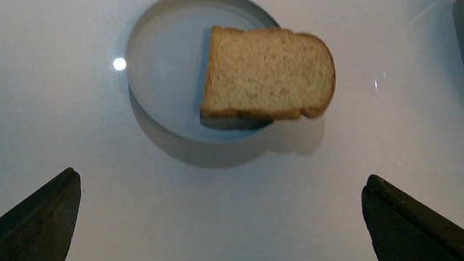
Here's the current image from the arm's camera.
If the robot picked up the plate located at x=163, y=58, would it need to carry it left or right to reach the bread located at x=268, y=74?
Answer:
right
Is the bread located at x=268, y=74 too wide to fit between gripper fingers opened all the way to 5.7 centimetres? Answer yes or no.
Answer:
yes
